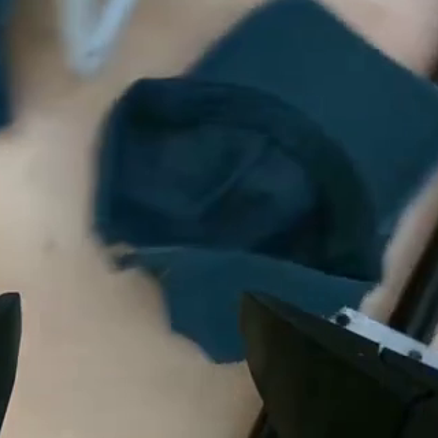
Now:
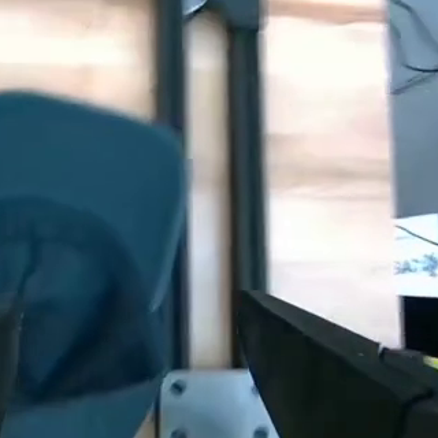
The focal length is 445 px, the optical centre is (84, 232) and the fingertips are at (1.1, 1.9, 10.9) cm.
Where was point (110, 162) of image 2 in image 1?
[378, 100]
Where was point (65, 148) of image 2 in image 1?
[338, 71]
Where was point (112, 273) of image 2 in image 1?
[327, 197]
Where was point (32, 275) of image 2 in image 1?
[256, 167]
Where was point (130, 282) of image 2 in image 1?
[354, 208]
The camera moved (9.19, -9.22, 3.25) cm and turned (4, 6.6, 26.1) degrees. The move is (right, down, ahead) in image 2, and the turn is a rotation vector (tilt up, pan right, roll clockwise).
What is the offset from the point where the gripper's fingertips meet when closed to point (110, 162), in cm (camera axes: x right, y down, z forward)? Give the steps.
Same point in image 1: (378, 100)
Lens distortion: small
Corrected for the turn = (378, 100) rotated by (-4, -6.6, -26.1) degrees = (232, 44)
Disparity in x = 232 - 110 = 122 px
Pixels from centre = 232 - 84 = 148 px
Depth = (focal length × move right - pixels from centre × move ahead) / disparity = (445 × 9.19 - 148 × 3.25) / 122 = (4089.55 - 481) / 122 = 3608.55 / 122 = 29.6 cm
Right of the camera = (x - centre x) × depth / focal length = (110 - 84) × 29.6 / 445 = 1.7 cm
Down from the camera = (y - centre y) × depth / focal length = (162 - 232) × 29.6 / 445 = -4.7 cm
From the fingertips = (right, down, depth) - fingertips = (1.7, -4.7, 29.6) - (1.1, 1.9, 10.9) = (0.6, -6.6, 18.7) cm
If I closed now, would that point be between the fingertips? no
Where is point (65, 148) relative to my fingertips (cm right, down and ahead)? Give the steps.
Same point in image 1: (338, 71)
Lens distortion: small
Corrected for the turn = (338, 71) rotated by (-4, -6.6, -26.1) degrees = (189, 34)
Disparity in x = 189 - 65 = 124 px
Pixels from centre = 189 - 84 = 105 px
Depth = (focal length × move right - pixels from centre × move ahead) / disparity = (445 × 9.19 - 105 × 3.25) / 124 = (4089.55 - 341.25) / 124 = 3748.3 / 124 = 30.2 cm
Right of the camera = (x - centre x) × depth / focal length = (65 - 84) × 30.2 / 445 = -1.3 cm
Down from the camera = (y - centre y) × depth / focal length = (148 - 232) × 30.2 / 445 = -5.7 cm
From the fingertips = (right, down, depth) - fingertips = (-1.3, -5.7, 30.2) - (1.1, 1.9, 10.9) = (-2.4, -7.6, 19.3) cm
If I closed now, would that point be between the fingertips? no
